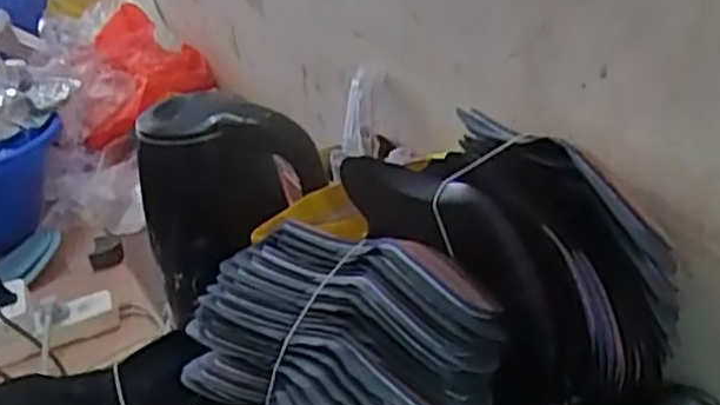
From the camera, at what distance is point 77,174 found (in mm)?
1370

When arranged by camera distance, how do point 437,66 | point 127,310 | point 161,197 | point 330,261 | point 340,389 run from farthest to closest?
point 127,310
point 437,66
point 161,197
point 330,261
point 340,389

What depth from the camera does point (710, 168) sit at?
557 mm

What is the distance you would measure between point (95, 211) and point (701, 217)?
943 mm

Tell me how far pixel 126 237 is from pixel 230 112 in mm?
469

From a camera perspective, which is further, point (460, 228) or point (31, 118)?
point (31, 118)

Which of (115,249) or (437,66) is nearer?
(437,66)

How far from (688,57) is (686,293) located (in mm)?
173

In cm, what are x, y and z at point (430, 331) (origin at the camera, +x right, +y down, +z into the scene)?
(4.7, 8.7, 53.3)

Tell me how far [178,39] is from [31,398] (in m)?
0.940

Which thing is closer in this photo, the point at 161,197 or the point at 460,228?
the point at 460,228

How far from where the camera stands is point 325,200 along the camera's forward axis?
75.9 cm

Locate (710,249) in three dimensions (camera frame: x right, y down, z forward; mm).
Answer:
(255, 33, 562)

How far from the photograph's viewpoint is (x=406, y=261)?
0.566 metres

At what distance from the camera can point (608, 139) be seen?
24.41 inches

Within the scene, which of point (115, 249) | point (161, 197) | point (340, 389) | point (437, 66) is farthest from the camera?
point (115, 249)

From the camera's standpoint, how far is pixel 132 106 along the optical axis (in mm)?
1429

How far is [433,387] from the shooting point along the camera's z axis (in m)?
0.532

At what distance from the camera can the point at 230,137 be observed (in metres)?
0.776

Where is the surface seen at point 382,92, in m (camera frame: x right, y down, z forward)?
(0.027, -0.125, 0.915)

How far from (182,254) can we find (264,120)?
0.559ft

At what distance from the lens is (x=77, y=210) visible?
1.246 meters

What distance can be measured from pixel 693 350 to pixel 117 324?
69.4 cm
